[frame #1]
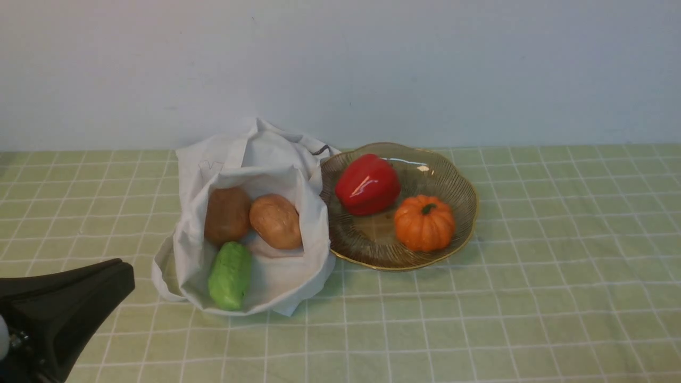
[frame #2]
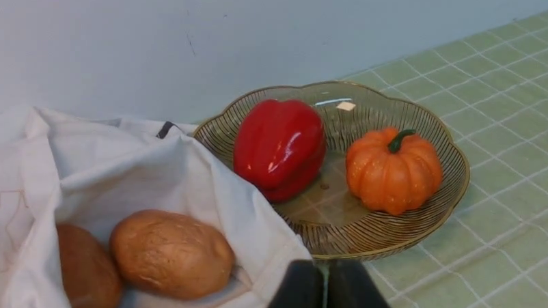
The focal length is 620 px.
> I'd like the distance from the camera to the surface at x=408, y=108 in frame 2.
0.607 meters
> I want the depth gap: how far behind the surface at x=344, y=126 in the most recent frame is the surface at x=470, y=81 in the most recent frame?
0.122 meters
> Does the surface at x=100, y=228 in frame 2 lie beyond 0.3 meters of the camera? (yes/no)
Yes
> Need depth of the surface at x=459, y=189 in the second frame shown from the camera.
0.523 meters
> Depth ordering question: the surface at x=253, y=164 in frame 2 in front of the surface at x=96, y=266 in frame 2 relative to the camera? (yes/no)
No
